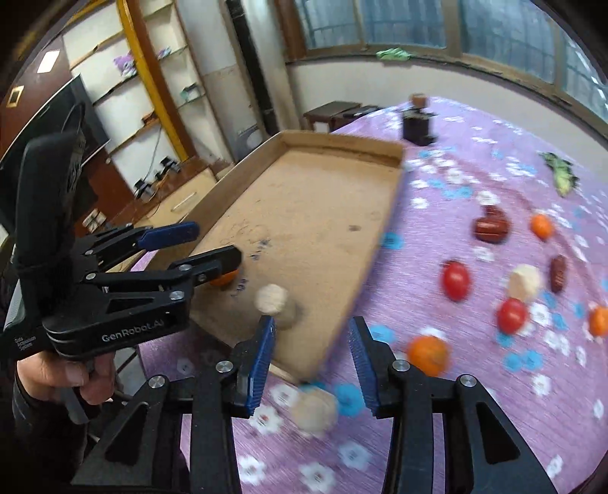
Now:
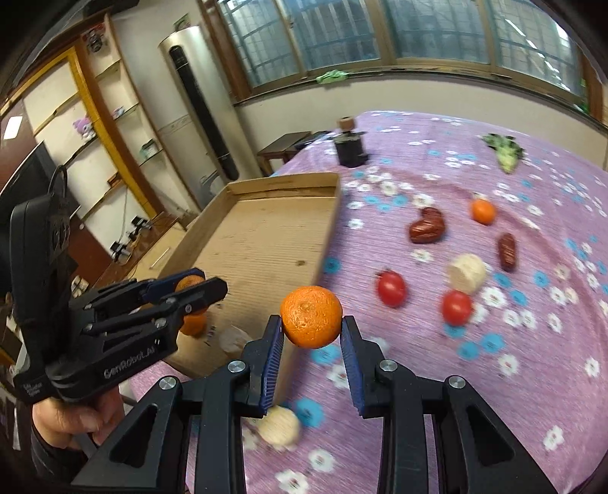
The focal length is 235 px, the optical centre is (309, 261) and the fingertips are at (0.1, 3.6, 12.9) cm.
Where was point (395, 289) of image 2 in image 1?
[461, 282]
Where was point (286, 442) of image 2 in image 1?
[316, 430]
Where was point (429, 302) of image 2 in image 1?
[487, 303]
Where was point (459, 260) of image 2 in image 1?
[521, 269]
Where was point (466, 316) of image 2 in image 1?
[518, 327]
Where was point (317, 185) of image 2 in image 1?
[381, 152]
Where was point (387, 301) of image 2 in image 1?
[450, 292]
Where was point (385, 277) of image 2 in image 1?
[452, 267]
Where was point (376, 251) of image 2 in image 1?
[439, 237]
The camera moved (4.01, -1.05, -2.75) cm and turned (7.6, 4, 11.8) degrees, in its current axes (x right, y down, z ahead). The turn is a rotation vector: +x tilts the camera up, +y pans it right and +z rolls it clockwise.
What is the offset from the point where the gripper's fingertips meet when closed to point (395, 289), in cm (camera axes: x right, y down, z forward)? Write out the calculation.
In image 1: (461, 282)
Lens distortion: too large to triangulate
Estimated depth ≈ 19.2 cm
Right of the camera ≈ 7.4 cm
Down from the camera ≈ 2.4 cm
Offset = (right, down, depth) − fingertips = (7.4, 2.4, 19.2) − (0.1, 3.6, 12.9) = (7.3, -1.2, 6.3) cm
Between the fingers? no
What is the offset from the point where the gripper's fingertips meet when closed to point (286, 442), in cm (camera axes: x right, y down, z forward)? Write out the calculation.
In image 1: (316, 430)
Lens distortion: too large to triangulate
Estimated depth ≈ 13.3 cm
Right of the camera ≈ -1.7 cm
Down from the camera ≈ 13.2 cm
Offset = (right, down, depth) − fingertips = (-1.7, 13.2, 13.3) − (0.1, 3.6, 12.9) = (-1.8, 9.6, 0.4) cm
Between the fingers? no
